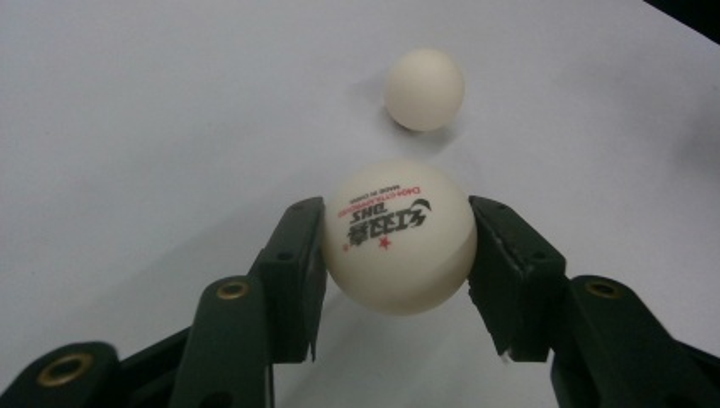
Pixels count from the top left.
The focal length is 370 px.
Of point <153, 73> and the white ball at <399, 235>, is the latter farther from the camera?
Nope

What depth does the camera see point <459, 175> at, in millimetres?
About 189 millimetres

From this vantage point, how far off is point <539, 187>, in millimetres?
About 197 millimetres

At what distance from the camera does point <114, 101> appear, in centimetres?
About 16.7 centimetres

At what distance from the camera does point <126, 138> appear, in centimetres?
About 15.8 centimetres

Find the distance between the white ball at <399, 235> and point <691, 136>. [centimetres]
About 29.7 centimetres

